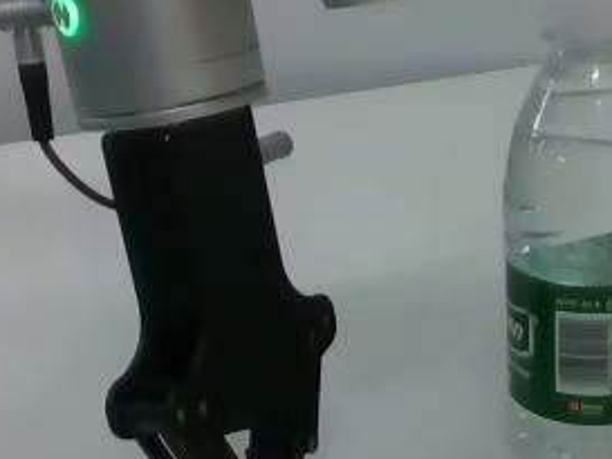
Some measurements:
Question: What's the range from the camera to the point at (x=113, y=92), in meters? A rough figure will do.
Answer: 0.38 meters.

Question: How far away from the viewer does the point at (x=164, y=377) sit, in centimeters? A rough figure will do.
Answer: Looks like 40 centimeters.

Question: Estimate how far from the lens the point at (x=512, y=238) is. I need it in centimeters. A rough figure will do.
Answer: Roughly 46 centimeters from the viewpoint.

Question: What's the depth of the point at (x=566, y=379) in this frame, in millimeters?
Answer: It's 458 millimeters away.

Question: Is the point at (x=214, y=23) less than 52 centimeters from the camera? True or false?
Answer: true

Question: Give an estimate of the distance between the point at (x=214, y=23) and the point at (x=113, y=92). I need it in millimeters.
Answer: Close to 33 millimeters.

